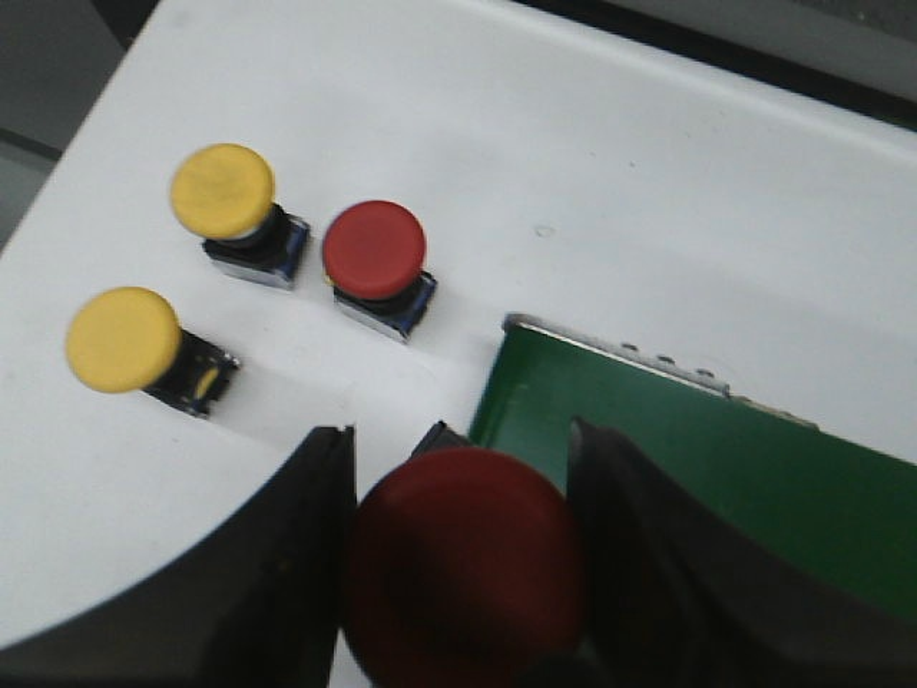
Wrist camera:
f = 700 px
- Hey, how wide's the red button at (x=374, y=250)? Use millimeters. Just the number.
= 37
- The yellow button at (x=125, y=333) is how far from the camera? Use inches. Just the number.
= 9.6
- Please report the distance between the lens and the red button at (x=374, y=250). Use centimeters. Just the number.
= 25.3
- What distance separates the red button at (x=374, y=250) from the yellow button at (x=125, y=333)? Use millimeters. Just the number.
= 90
